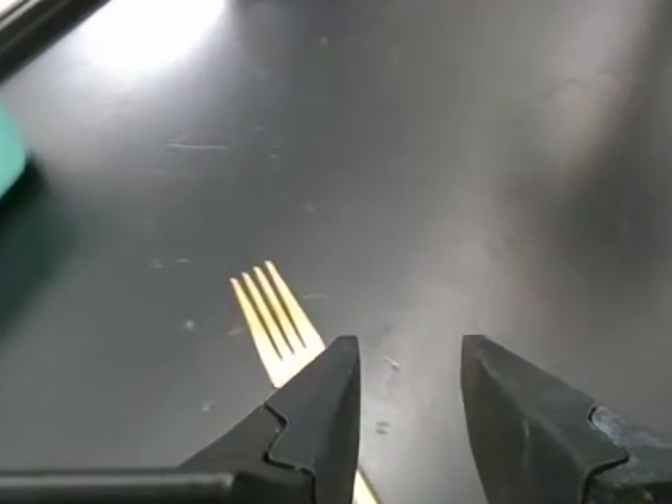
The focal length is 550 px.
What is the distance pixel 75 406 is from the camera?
26.5cm

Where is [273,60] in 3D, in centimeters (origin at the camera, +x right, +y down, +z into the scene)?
(-4.3, -13.2, 38.2)

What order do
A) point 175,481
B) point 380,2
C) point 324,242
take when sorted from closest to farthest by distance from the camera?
1. point 175,481
2. point 324,242
3. point 380,2

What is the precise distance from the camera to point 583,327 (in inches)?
9.60

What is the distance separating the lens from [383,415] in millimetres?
239

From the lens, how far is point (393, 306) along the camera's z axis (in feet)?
0.873

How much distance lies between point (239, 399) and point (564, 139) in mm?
223

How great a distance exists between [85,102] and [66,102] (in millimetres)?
15

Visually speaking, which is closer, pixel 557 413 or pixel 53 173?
pixel 557 413

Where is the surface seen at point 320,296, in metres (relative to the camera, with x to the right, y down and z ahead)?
(-0.007, 0.023, 0.276)

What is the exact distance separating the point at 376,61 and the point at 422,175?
0.102 metres

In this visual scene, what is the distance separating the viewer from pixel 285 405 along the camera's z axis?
0.075m

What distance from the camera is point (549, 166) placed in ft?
0.968

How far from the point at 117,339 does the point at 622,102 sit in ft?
1.007

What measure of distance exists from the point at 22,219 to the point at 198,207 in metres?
0.112

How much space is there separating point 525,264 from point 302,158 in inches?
5.64

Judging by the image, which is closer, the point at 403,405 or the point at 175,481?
the point at 175,481

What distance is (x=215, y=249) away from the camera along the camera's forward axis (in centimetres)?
30.3

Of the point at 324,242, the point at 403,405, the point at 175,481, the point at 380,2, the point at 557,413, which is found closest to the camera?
the point at 175,481

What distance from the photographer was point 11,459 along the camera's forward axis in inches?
10.10

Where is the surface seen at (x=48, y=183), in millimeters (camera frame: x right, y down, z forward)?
(-181, -43, 353)

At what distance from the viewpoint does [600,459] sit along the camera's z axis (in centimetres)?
5.8

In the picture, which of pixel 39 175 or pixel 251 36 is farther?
pixel 251 36
